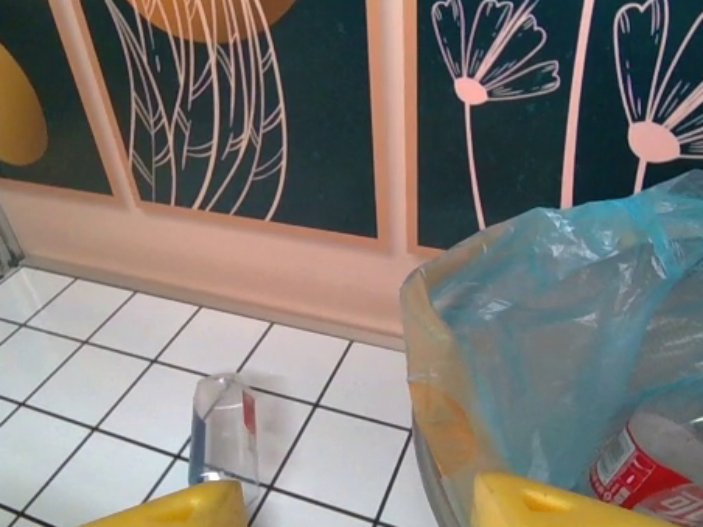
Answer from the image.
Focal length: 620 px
<question>Is it the case that the point at 11,492 lies farther from the camera than the point at 98,364?</question>
<answer>No.</answer>
<question>Give me the range from the camera to the point at 422,347. Answer in a sentence.</question>
<answer>It's roughly 226 mm from the lens.</answer>
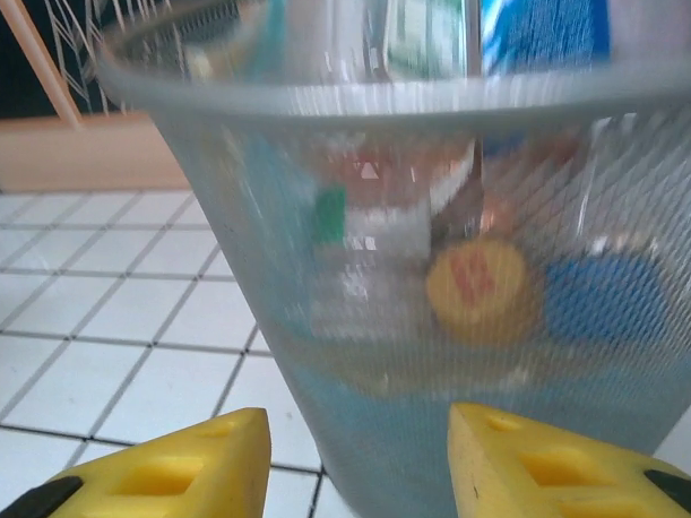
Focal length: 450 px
<question>Is it the case that the point at 164,460 lies farther from the camera than the point at 190,321?</question>
<answer>No.</answer>
<question>Give me the range from the camera to the point at 129,376. Answer in a sentence.</question>
<answer>It's roughly 409 mm from the lens.</answer>
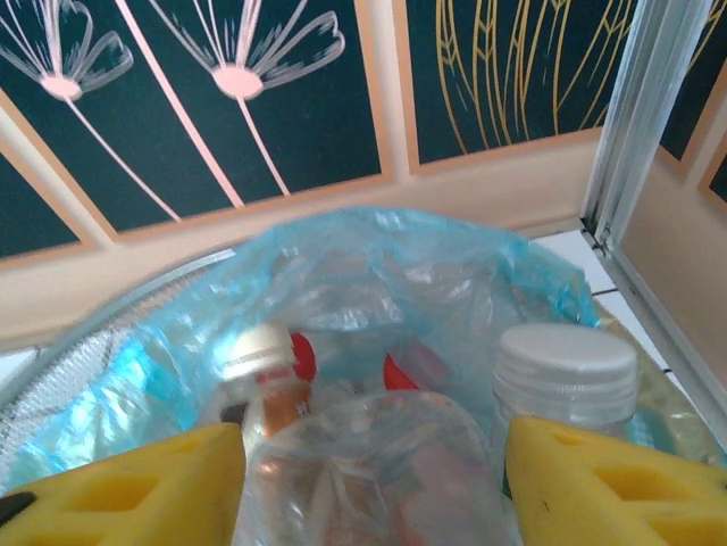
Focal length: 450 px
<question>Is it the case that the point at 702,482 lies farther from the camera than the point at 160,167?</question>
<answer>No.</answer>
<question>Give me the range from the camera to the point at 382,67. Answer in a sentence.</question>
<answer>It's roughly 412 mm from the lens.</answer>
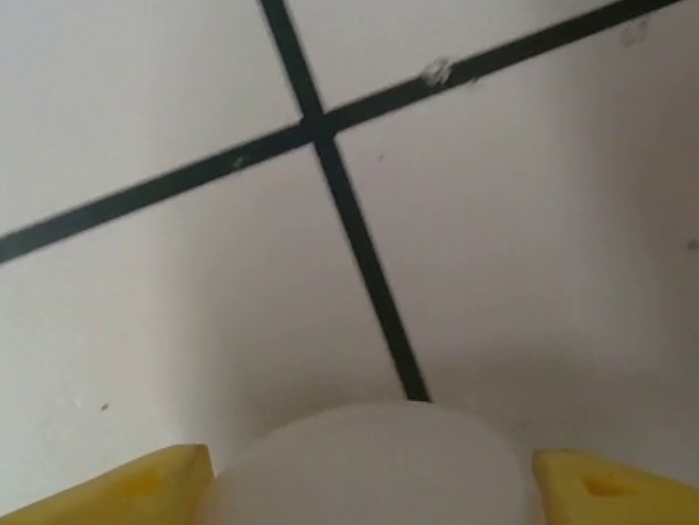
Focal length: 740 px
<question>Give me the range from the camera to the point at 111,72. Answer in a sentence.</question>
<answer>It's roughly 107 mm from the lens.</answer>
